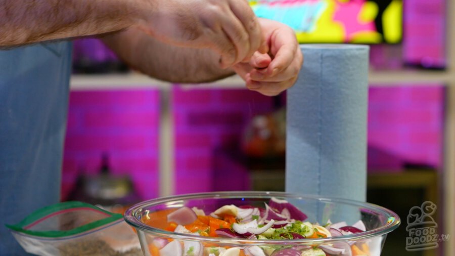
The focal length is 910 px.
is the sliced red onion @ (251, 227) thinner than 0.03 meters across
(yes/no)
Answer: Yes.
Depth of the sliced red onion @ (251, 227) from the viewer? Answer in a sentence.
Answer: The sliced red onion @ (251, 227) appears at a camera distance of 39.6 inches.
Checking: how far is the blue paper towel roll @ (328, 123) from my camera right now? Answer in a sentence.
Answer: From where the picture was taken, the blue paper towel roll @ (328, 123) is about 46.6 inches away.
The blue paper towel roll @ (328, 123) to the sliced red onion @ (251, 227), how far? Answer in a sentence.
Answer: The vector from the blue paper towel roll @ (328, 123) to the sliced red onion @ (251, 227) has a length of 9.3 inches.
